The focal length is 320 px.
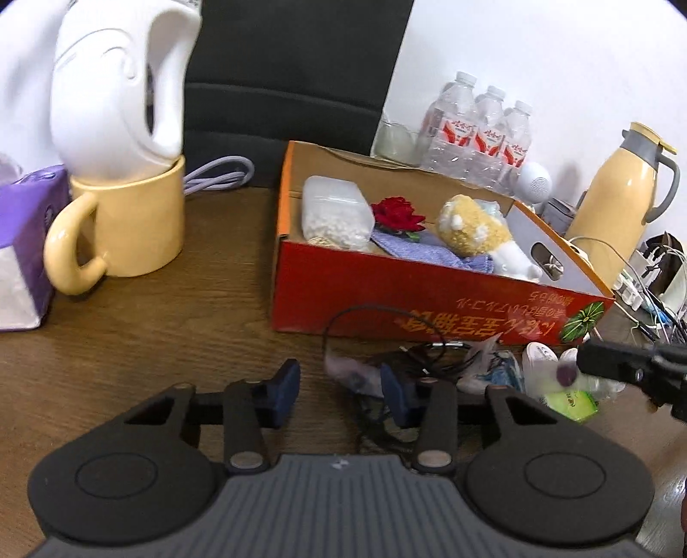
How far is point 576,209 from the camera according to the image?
55.6 centimetres

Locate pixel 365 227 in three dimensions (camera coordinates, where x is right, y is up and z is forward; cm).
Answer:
(2.3, 5.6, 29.7)

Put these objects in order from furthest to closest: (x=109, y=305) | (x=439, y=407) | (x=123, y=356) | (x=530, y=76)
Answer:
(x=530, y=76)
(x=109, y=305)
(x=123, y=356)
(x=439, y=407)

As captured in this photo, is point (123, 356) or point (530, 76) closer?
point (123, 356)

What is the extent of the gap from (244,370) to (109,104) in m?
0.178

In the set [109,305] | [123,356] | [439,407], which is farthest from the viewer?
[109,305]

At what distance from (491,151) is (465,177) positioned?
65mm

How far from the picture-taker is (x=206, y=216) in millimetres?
299

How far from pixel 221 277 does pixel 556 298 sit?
26.6cm

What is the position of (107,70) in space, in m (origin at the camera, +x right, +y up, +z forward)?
(-0.132, 0.123, 0.113)

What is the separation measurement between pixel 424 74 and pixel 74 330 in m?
0.541

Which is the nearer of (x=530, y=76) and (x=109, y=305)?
(x=109, y=305)

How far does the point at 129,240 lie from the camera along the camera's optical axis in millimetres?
188

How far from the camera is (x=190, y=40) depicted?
180mm

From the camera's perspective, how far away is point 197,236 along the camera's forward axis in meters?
0.267

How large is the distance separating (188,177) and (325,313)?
235mm

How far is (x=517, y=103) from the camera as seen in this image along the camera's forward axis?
0.423m

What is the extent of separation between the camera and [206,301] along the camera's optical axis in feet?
0.688

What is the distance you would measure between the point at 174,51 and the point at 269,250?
196mm

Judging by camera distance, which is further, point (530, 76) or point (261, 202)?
point (530, 76)

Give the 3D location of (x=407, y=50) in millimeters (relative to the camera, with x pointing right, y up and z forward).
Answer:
(102, 362, 384)

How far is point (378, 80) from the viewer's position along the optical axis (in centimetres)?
32.0

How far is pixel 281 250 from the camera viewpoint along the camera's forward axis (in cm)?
16.4
